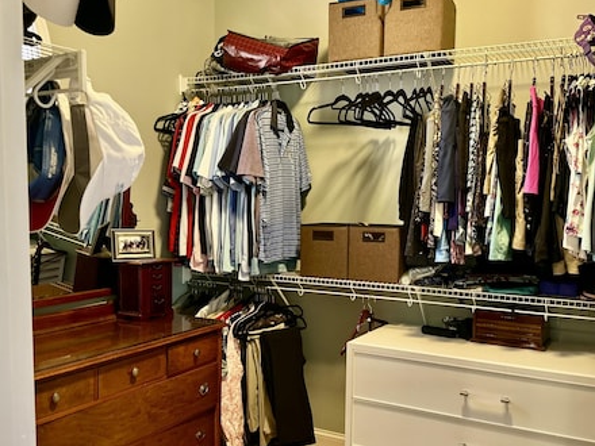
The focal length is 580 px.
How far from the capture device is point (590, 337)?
100 inches

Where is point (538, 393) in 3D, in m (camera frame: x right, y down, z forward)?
(0.91, 0.64, 2.14)

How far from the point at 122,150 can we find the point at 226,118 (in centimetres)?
154

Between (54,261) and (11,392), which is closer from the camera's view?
(11,392)

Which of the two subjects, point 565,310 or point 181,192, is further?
point 181,192

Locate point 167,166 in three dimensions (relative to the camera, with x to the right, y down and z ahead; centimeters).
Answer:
(-73, -31, 330)

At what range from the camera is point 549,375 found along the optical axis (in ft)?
6.95

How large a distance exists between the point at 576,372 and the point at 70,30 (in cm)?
258

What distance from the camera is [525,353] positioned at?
2348 millimetres

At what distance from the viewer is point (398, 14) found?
266cm

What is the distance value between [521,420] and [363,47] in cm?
177

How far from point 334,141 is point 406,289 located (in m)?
0.92

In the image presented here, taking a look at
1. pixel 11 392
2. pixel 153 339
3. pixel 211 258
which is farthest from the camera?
pixel 211 258

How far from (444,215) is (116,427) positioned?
156 cm

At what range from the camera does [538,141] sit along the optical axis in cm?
227

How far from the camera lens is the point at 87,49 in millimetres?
2828

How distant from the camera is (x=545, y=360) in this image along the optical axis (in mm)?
2252

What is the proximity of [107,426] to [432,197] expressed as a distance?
1.59m

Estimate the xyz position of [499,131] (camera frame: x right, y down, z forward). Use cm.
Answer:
(82, -37, 236)

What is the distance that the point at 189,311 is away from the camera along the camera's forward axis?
3.22m

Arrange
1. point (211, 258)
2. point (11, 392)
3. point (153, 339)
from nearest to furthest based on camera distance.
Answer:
point (11, 392) < point (153, 339) < point (211, 258)

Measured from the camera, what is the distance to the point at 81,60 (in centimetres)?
136
